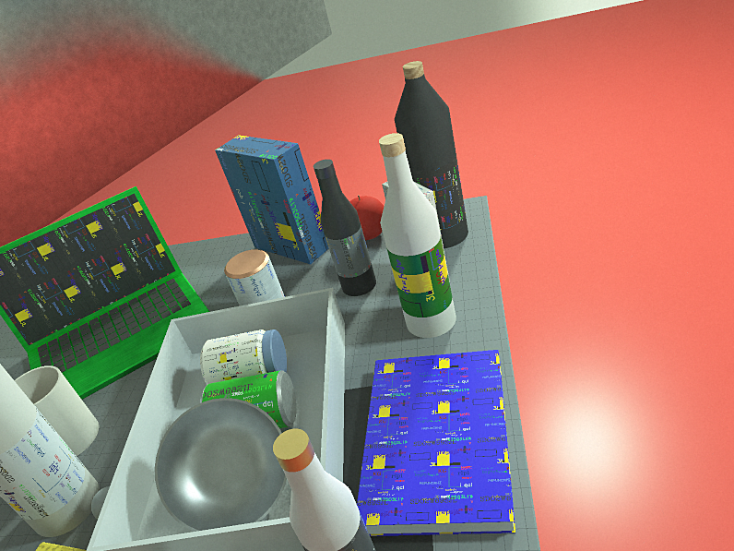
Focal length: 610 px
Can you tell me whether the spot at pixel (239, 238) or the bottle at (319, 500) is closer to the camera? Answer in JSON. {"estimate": "bottle at (319, 500)"}
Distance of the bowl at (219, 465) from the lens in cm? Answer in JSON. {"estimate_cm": 74.5}
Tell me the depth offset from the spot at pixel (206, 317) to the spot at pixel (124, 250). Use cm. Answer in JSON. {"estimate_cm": 17.9}
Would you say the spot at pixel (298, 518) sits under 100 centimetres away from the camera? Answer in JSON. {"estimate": true}
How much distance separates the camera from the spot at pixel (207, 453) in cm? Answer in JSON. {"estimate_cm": 74.7}
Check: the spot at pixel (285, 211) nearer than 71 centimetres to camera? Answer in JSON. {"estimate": false}
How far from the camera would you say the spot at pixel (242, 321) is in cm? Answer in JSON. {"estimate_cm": 94.5}
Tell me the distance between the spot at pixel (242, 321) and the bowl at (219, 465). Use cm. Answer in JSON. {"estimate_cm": 25.8}
